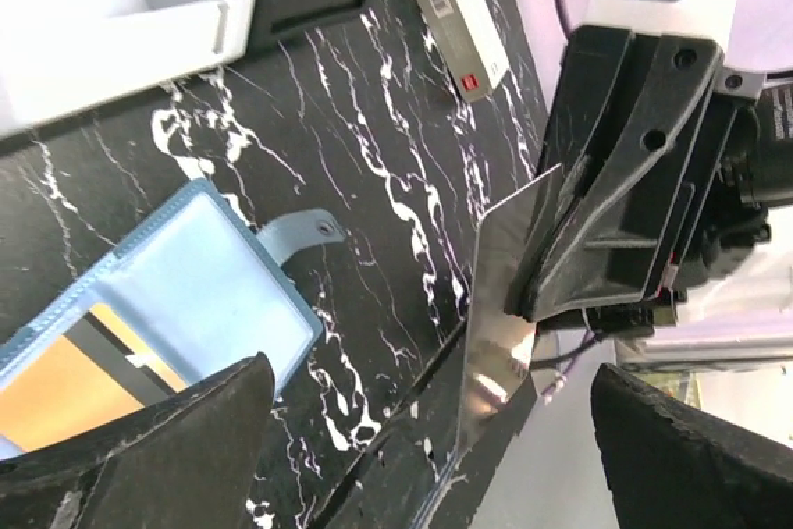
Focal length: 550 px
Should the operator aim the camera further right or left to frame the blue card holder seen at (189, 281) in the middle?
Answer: Left.
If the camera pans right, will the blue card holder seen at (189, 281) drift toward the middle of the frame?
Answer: No.
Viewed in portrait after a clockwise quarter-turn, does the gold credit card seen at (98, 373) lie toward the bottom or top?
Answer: Top.
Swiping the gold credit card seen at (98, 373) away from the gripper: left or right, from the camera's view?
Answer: Left.
